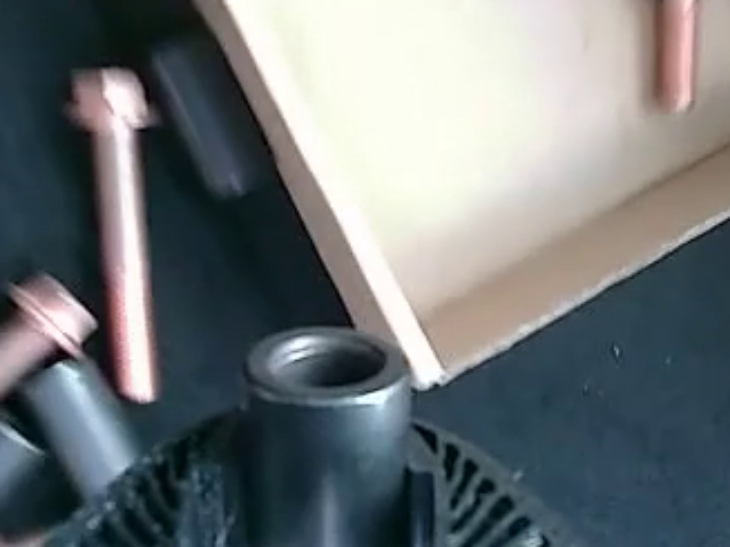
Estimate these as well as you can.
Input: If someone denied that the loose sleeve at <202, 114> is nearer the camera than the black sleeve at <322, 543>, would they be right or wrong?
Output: Right.
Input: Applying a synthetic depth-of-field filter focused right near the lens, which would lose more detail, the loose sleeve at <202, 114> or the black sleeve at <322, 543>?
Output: The loose sleeve.
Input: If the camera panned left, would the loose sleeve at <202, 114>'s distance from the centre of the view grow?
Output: No.
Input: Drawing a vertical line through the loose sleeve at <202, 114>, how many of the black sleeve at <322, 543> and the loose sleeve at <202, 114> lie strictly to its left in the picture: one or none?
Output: None.
